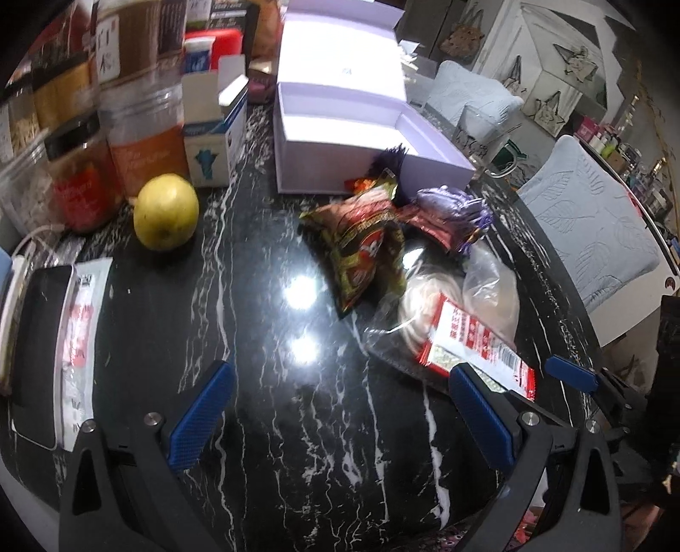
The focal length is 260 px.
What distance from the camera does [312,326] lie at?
17.4 cm

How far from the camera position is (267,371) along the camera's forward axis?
0.493ft

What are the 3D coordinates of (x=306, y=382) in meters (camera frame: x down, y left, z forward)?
(0.058, 0.020, 0.152)

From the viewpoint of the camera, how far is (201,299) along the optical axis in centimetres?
16.4

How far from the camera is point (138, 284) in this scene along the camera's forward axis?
155 mm

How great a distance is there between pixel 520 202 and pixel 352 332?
0.46 metres

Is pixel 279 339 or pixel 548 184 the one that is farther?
pixel 548 184

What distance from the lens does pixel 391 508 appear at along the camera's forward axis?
0.12m

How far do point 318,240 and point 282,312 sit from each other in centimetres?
7.4

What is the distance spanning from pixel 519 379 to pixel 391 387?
118mm

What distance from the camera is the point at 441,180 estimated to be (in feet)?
0.88

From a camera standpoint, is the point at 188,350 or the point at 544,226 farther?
the point at 544,226

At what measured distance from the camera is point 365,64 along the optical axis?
1.090 feet

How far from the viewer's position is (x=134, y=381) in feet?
0.40

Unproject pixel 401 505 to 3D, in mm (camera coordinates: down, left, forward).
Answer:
(136, -39, 117)

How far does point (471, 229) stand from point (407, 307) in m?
0.10

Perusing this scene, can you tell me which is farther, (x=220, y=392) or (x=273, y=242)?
(x=273, y=242)
